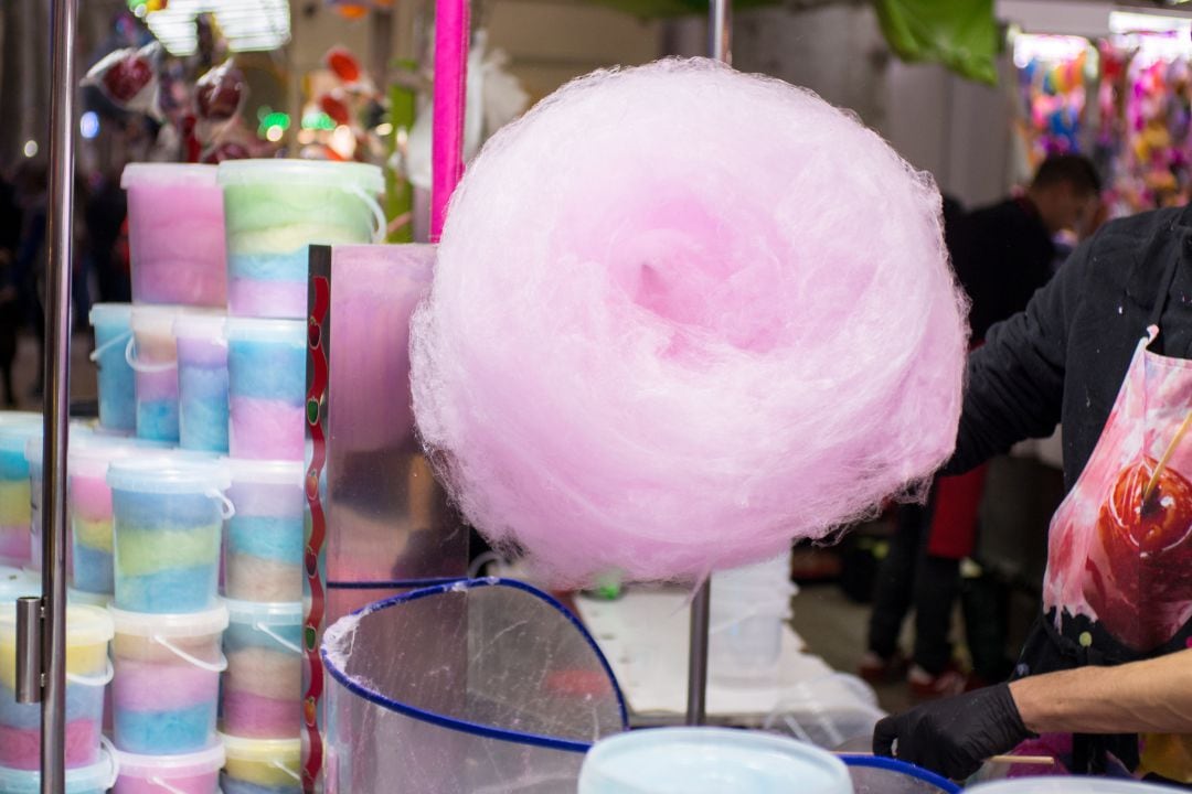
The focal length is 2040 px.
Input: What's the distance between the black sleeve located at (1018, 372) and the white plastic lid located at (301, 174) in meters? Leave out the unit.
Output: 0.79
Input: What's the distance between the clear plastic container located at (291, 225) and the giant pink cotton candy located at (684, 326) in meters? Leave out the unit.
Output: 0.65
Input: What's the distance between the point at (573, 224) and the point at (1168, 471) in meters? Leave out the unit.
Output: 0.67
